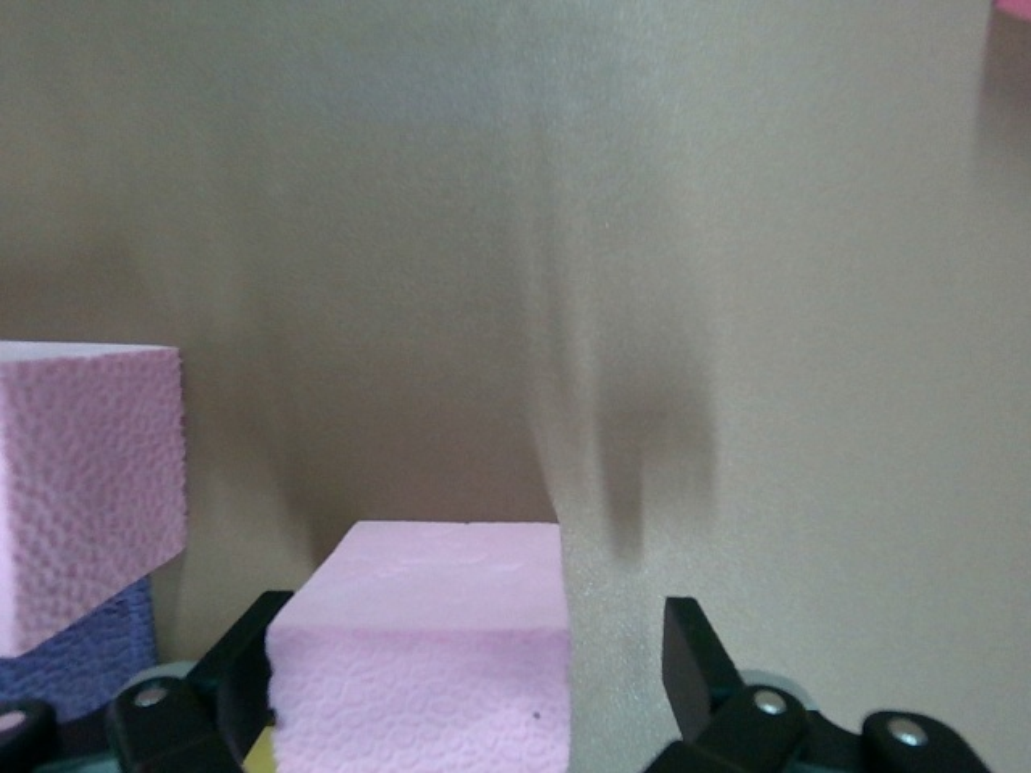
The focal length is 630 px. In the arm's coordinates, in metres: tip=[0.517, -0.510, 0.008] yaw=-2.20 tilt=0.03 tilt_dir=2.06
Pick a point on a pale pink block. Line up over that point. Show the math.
Pale pink block: at (421, 651)
Where the gripper would land: (481, 629)
Offset right in the picture ≈ -0.007 m
Offset up in the picture ≈ 0.018 m (measured parallel to the ground, though from here the point appears below the landing spot)
Picture right, in the arm's axes = (cos(yaw), sin(yaw)) = (cos(-2.20), sin(-2.20)) = (-0.589, -0.808)
Picture up, in the arm's axes = (-sin(yaw), cos(yaw)) = (0.808, -0.589)
Move = offset right × picture right + offset up × picture up = -0.007 × (-0.589, -0.808) + 0.018 × (0.808, -0.589) = (0.019, -0.005) m
Goal = tip + move = (0.517, -0.510) + (0.019, -0.005) = (0.536, -0.515) m
Length of the move = √(0.019² + (-0.005)²) = 0.01965 m
Lined up to begin with (within 0.02 m)? 0.01965 < 0.02, so yes
